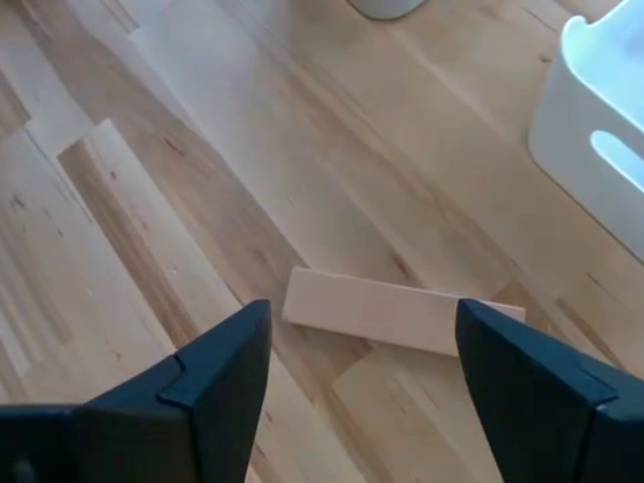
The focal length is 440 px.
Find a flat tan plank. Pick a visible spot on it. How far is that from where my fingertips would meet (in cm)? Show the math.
Where the fingertips would meet: pixel (370, 317), depth: about 10.9 cm
Flat tan plank: pixel (400, 311), depth: about 23.3 cm
Ahead = object depth - fingertip depth = 23.3 - 10.9 = 12.4 cm
Right of the fingertips: about 2.8 cm
Down from the fingertips: about 1.8 cm
Straight-line distance = sqrt(ahead^2 + right^2 + down^2) = sqrt(12.4^2 + 2.8^2 + 1.8^2) = 12.8 cm
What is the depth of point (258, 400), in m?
0.092
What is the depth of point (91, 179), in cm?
28.2
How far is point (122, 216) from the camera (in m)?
0.272
